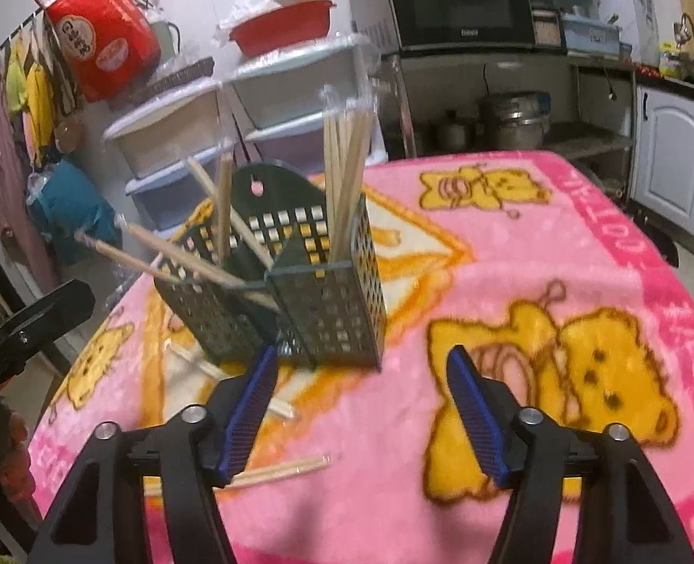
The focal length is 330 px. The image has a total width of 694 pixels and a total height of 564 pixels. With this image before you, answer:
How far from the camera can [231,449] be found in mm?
71

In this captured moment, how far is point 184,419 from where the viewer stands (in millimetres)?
74

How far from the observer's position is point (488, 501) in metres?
0.150

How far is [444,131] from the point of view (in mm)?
982

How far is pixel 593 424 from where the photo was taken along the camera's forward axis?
0.527ft

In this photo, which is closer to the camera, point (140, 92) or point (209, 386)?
point (209, 386)

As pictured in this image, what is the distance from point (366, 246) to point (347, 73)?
642 mm

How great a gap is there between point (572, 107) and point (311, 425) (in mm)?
1775

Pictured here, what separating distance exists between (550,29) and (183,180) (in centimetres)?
119.3

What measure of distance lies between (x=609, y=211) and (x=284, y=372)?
0.458m

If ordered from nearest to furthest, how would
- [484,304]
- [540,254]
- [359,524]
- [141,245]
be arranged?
1. [359,524]
2. [484,304]
3. [540,254]
4. [141,245]

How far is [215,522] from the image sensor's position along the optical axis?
0.049m

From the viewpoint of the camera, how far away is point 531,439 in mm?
65

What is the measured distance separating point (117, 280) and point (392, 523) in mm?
1195

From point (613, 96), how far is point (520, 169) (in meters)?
0.839

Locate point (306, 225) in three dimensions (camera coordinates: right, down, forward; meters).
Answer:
(-0.033, -0.046, 0.265)

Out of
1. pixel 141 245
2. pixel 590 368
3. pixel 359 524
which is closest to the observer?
pixel 359 524

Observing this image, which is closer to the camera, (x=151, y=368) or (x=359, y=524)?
(x=359, y=524)

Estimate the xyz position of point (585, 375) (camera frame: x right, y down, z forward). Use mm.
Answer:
(182, 74, 192)

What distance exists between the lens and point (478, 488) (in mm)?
160

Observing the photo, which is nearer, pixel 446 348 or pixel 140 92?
pixel 446 348

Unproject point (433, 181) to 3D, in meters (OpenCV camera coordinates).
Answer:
(0.147, -0.172, 0.521)

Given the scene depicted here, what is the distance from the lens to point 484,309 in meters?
0.275
